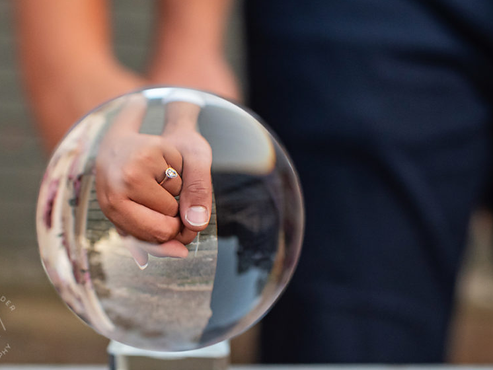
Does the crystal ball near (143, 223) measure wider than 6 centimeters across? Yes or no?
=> Yes.
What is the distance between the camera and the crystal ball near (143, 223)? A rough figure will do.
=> 28 centimeters.
